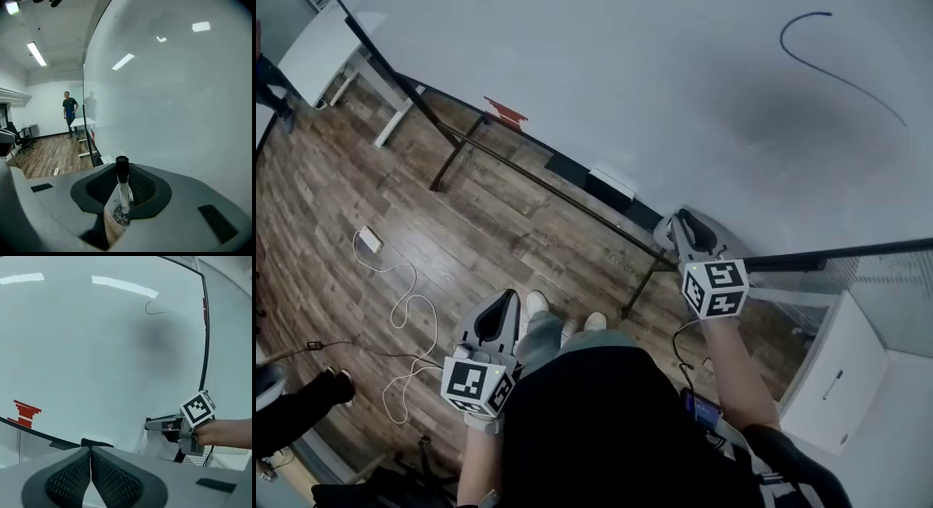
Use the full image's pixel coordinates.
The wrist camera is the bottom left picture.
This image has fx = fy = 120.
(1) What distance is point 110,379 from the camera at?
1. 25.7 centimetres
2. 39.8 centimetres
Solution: 2
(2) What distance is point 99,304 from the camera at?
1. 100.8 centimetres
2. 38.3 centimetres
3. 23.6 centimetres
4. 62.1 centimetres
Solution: 2
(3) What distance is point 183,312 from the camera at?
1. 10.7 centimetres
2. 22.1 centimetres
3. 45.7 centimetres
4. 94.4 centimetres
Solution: 3
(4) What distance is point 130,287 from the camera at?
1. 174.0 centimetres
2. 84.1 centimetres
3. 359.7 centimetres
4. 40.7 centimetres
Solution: 4
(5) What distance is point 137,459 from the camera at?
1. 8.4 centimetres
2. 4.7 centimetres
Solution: 1
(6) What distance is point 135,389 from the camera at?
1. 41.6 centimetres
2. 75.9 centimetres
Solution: 1
